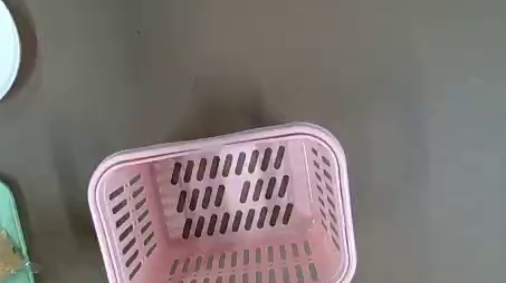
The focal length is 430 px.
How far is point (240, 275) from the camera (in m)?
0.546
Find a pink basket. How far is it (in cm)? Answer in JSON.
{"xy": [226, 224], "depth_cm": 62.5}
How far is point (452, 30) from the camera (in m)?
0.554
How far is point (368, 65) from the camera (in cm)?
56.7
